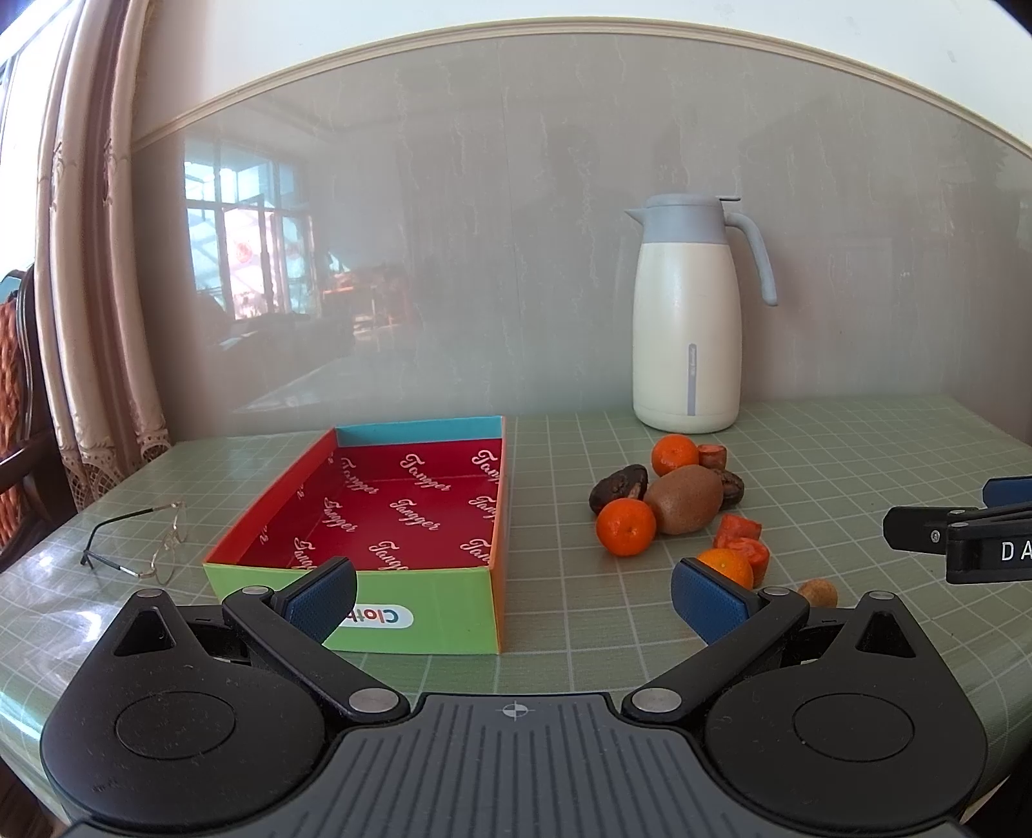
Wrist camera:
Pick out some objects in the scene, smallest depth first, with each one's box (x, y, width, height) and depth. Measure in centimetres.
eyeglasses: [80, 500, 106, 85]; 30.2 cm
brown kiwi: [644, 465, 80, 70]; 30.5 cm
dark brown dried mushroom: [715, 469, 30, 42]; 34.0 cm
dark brown dried mushroom: [589, 464, 59, 51]; 34.5 cm
open cardboard box: [203, 416, 307, 238]; 38.2 cm
white thermos jug: [626, 194, 151, 239]; 45.7 cm

